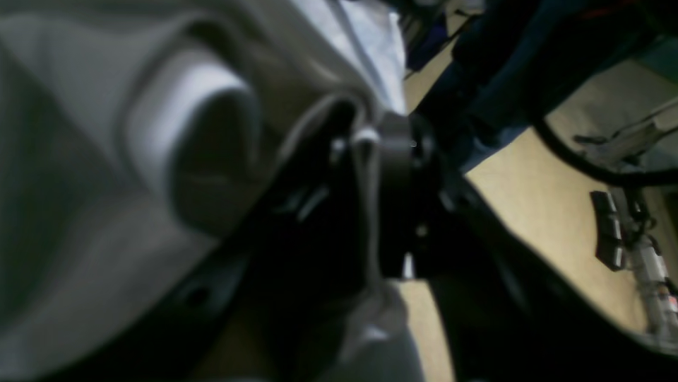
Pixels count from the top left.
Operator: Tell which is farther away: the spot at pixel <604, 217> or the spot at pixel <675, 142>.
Robot: The spot at pixel <675, 142>
Operator: At what distance from the camera does the spot at pixel <558, 221> appear?
Robot: Roughly 1.45 m
Operator: How far back from the lens is the spot at pixel <634, 256>?
Robot: Roughly 1.48 m
Operator: How far apart, point to point, are the spot at pixel <618, 242> and the spot at pixel <634, 256>?
Robot: Roughly 0.10 m
Operator: distance from camera to the spot at pixel <507, 151>?
Robot: Roughly 1.49 m
